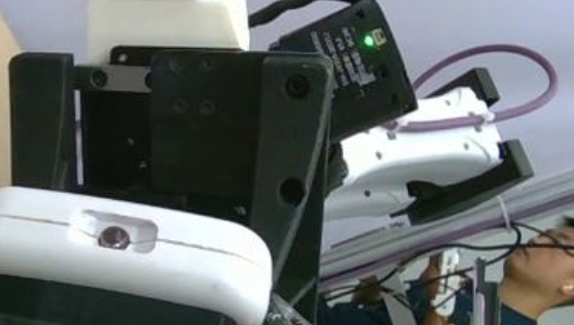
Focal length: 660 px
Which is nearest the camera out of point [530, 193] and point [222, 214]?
point [222, 214]
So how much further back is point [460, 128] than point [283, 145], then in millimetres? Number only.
298
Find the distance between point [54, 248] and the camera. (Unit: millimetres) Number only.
100
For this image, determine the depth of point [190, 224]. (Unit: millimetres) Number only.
109
